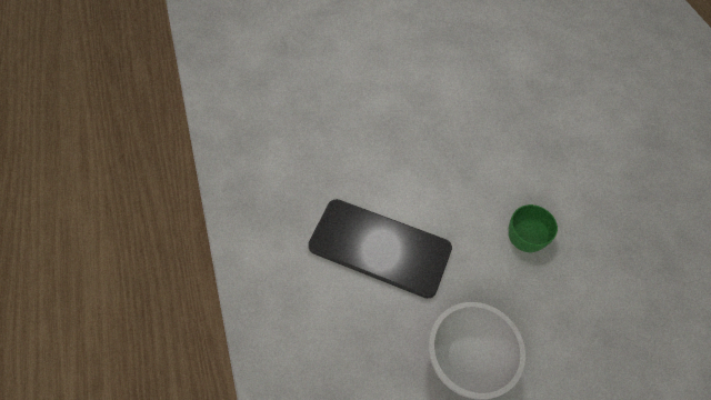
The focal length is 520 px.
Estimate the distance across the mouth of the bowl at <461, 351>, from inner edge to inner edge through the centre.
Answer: 0.08 m
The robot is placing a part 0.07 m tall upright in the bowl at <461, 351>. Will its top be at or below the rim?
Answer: no
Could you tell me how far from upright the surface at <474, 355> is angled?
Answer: 90°
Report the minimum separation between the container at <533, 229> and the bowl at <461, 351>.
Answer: 0.09 m
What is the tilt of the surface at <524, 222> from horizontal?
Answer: 1°
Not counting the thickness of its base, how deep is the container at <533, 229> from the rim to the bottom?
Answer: 0.02 m
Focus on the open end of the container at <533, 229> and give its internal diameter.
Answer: 0.05 m
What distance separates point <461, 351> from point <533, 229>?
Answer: 0.16 m
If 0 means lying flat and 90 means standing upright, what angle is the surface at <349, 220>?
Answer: 0°
